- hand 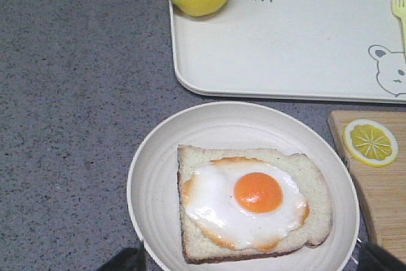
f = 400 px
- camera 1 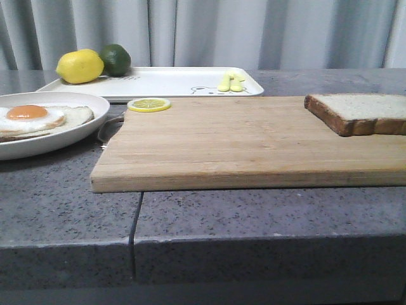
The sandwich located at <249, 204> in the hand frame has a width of 135 millimeters.
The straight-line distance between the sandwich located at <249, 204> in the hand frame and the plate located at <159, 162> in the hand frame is 90 millimeters.
